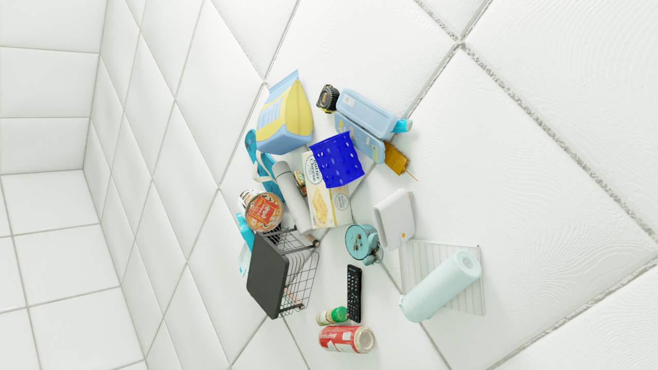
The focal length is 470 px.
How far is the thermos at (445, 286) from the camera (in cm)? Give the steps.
Edges: (404, 316), (476, 257)
True size parallel to the image plane ≈ 18.9 cm
Size in the image = √((476 − 404)² + (316 − 257)²) = 93 px
Distance = focal length × true size / size in the image = 470 × 18.9 / 93 = 95.5 cm
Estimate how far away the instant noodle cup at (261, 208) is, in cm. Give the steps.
Edges: (240, 203), (282, 203)
True size parallel to the image plane ≈ 12.8 cm
Size in the image = 282 − 240 = 42 px
Distance = focal length × true size / size in the image = 470 × 12.8 / 42 = 143.2 cm
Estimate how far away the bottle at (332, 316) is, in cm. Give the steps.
Edges: (315, 319), (347, 312)
True size parallel to the image plane ≈ 8.9 cm
Size in the image = √((347 − 315)² + (319 − 312)²) = 33 px
Distance = focal length × true size / size in the image = 470 × 8.9 / 33 = 126.8 cm
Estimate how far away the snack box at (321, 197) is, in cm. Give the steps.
Edges: (309, 150), (322, 228)
True size parallel to the image plane ≈ 20.6 cm
Size in the image = √((322 − 309)² + (228 − 150)²) = 79 px
Distance = focal length × true size / size in the image = 470 × 20.6 / 79 = 122.6 cm
